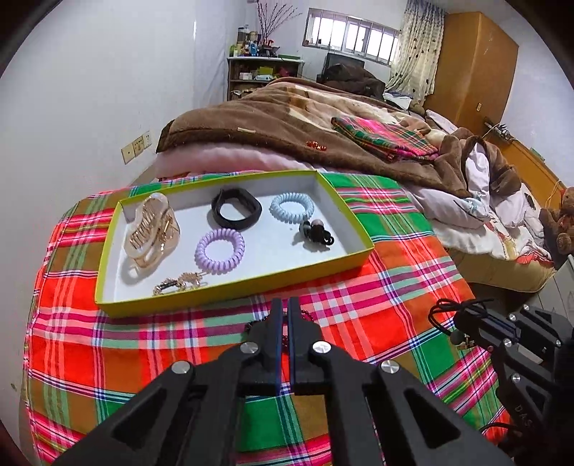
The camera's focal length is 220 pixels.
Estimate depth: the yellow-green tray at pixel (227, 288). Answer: 0.177 meters.
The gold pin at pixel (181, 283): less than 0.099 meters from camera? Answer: No.
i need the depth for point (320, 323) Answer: 0.191 meters.
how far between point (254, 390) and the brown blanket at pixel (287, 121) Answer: 0.634 meters.
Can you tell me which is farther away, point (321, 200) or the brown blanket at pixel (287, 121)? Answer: The brown blanket at pixel (287, 121).
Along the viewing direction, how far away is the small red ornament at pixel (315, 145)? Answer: 0.509 meters.
